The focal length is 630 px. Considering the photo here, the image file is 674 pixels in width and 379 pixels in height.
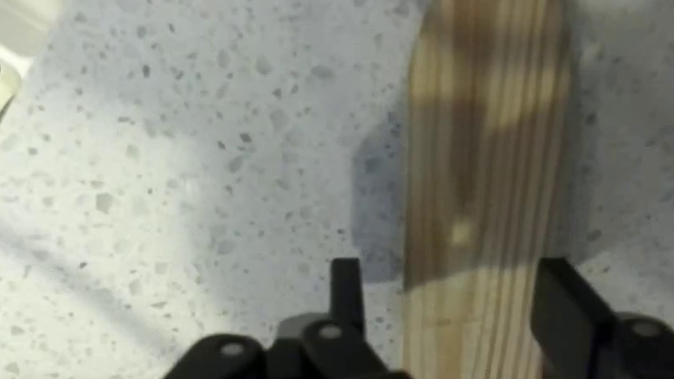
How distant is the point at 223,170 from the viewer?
16.8 cm

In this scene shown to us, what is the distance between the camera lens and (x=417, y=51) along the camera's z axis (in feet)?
0.539

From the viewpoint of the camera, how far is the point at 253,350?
11.5 centimetres

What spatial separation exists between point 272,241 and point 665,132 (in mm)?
115

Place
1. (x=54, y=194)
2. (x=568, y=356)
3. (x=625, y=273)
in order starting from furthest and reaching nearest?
1. (x=625, y=273)
2. (x=54, y=194)
3. (x=568, y=356)

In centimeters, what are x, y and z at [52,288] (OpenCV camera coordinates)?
(-7.8, 2.7, 17.2)

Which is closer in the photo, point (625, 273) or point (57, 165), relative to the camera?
point (57, 165)

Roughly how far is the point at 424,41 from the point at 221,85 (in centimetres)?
5.3

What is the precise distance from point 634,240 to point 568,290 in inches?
2.34

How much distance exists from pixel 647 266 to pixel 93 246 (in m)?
0.162

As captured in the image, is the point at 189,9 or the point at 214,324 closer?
the point at 189,9

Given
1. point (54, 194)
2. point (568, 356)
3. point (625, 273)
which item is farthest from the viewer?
point (625, 273)

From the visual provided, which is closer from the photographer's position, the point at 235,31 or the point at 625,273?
the point at 235,31

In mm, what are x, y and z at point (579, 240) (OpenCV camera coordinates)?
(72, 15, 189)

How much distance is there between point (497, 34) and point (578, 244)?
0.227 feet

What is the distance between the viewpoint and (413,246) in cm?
17.7

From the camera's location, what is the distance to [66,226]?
16.7 cm

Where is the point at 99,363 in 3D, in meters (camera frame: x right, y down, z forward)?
(-0.069, 0.050, 0.180)

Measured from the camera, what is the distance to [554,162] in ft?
0.569

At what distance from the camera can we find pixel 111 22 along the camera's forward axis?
0.507ft

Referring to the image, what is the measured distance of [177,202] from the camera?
0.169m

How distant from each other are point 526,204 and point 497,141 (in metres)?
0.020

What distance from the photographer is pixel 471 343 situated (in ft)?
0.600
